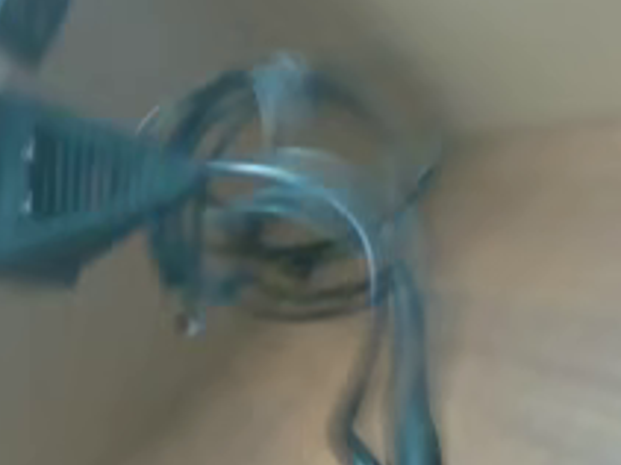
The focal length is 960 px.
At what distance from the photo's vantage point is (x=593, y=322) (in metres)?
0.568

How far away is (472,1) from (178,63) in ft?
1.089

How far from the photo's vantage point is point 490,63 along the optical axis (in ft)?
3.019

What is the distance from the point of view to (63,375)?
3.263ft

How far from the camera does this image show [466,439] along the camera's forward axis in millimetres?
561

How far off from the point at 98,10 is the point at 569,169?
1.677 feet

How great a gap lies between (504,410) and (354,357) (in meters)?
0.247

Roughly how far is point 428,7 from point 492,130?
0.528ft

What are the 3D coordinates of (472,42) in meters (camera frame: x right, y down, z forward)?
(0.158, -0.183, 0.919)

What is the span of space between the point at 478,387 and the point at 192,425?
0.428m

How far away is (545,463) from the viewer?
19.17 inches

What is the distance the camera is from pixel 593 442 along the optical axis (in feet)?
1.546

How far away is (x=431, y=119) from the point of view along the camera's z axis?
1.111m

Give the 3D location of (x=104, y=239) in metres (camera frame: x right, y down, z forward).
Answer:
(-0.079, 0.003, 0.385)

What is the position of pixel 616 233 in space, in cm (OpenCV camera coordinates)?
(21.1, 0.1, 63.7)

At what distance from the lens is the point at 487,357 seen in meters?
0.625

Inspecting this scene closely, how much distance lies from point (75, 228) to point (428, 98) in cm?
78.2

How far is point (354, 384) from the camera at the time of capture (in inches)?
29.70
